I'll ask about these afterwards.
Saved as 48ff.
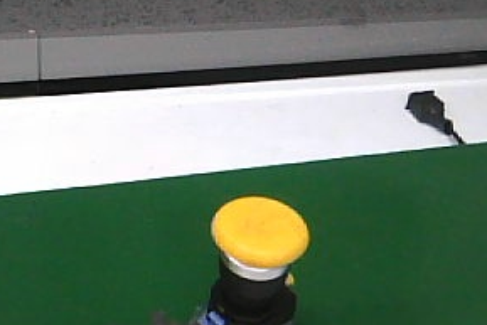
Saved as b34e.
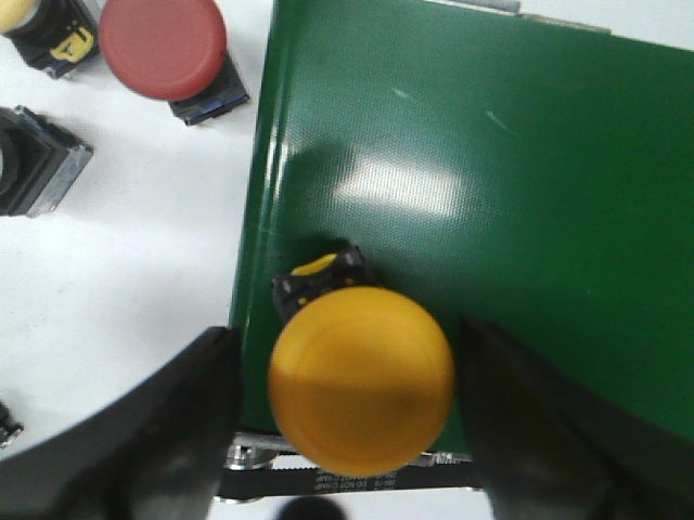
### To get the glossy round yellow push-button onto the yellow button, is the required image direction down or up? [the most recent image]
up

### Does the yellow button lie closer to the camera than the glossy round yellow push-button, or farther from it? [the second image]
farther

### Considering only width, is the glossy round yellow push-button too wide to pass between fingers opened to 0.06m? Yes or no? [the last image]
no

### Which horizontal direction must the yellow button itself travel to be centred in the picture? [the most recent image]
right

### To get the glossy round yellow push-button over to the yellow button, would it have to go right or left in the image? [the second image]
left

